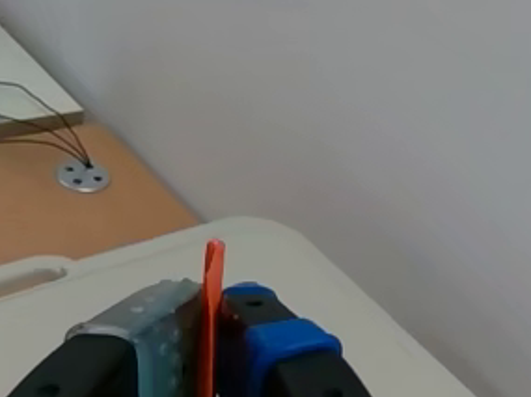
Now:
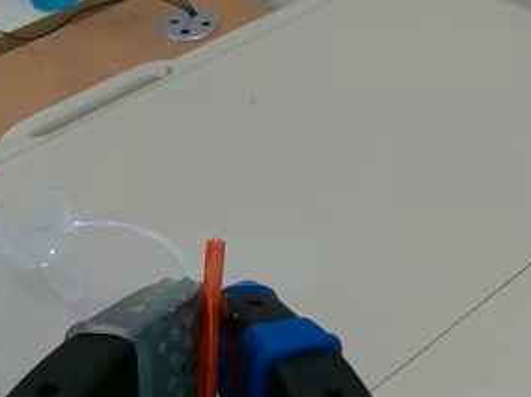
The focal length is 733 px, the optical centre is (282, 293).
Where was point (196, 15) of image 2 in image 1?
[91, 168]
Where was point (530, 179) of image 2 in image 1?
out of view
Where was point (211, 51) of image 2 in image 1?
[107, 261]
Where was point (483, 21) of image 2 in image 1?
[325, 286]
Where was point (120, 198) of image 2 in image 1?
[2, 388]
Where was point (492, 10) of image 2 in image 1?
[333, 278]
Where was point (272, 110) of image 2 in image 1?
hidden
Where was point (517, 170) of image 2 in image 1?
out of view
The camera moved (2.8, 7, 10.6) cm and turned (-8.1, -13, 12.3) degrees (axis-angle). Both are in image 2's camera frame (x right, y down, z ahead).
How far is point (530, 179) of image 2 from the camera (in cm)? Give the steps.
In image 1: out of view, so can't triangulate
Depth ≈ 39.4 cm
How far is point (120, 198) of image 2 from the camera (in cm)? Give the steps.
In image 1: (2, 388)
Lens distortion: small
With the camera's turn undone = (2, 388) rotated by (8.1, 13, -12.3) degrees = (195, 318)
Disparity in y = 318 - 198 = 120 px
Pixels from centre = 318 - 293 = 25 px
Depth = (focal length · move down - pixels from centre · move ahead) / disparity = (733 · 7 - 25 · 10.6) / 120 = (5131 - 265) / 120 = 4866 / 120 = 40.5 cm
